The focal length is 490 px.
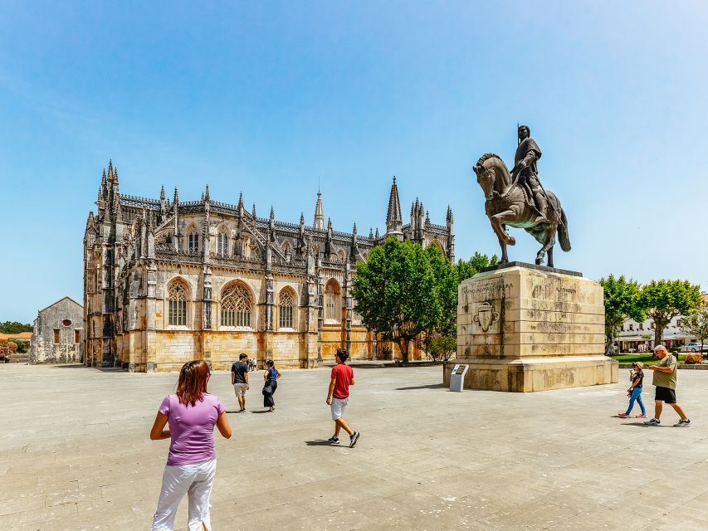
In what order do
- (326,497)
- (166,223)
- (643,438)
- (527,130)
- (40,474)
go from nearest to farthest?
1. (326,497)
2. (40,474)
3. (643,438)
4. (527,130)
5. (166,223)

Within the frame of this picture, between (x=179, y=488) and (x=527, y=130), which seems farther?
(x=527, y=130)

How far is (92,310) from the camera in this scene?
2016 inches

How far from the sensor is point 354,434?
8.02 metres

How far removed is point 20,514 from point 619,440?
870 cm

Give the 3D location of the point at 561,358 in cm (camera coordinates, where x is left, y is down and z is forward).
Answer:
(-696, 311, 1632)

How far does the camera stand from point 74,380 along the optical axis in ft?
91.7

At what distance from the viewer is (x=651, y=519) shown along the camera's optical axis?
4775mm

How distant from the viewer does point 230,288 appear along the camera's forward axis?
3938cm

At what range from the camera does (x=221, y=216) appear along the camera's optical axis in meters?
47.8

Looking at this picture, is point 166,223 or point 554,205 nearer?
point 554,205

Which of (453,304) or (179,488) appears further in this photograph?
(453,304)

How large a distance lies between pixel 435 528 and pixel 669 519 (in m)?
2.32

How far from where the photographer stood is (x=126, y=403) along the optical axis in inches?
616

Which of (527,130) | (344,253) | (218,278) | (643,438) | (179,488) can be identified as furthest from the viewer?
(344,253)

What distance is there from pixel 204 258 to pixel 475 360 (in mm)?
26656

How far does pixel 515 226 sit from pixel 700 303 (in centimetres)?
5422

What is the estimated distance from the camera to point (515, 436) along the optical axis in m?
8.62

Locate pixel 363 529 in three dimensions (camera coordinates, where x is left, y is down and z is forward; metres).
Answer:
(-0.09, 2.50, 4.59)

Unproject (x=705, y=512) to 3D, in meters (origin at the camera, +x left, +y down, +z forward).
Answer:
(-3.57, 2.51, 4.96)

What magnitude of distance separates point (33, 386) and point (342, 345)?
3440 centimetres

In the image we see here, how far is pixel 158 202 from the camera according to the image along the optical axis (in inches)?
2003

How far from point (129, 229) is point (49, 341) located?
2771 cm
